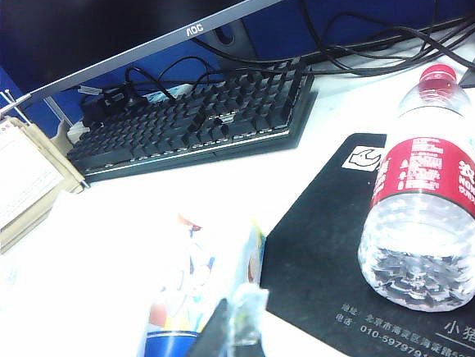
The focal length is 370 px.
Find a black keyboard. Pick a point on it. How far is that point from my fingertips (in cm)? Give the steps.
Where the fingertips would meet: at (231, 304), depth ≈ 9.6 cm
Black keyboard: at (254, 112), depth ≈ 41.7 cm
Forward = object depth - fingertip depth = 41.7 - 9.6 = 32.1 cm
Right of the fingertips ≈ -0.5 cm
Down from the fingertips ≈ -8.9 cm
Total distance = √(forward² + right² + down²) = √(32.1² + (-0.5)² + (-8.9)²) = 33.3 cm
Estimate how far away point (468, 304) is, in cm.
21.0
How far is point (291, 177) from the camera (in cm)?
37.3
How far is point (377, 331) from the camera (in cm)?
21.8
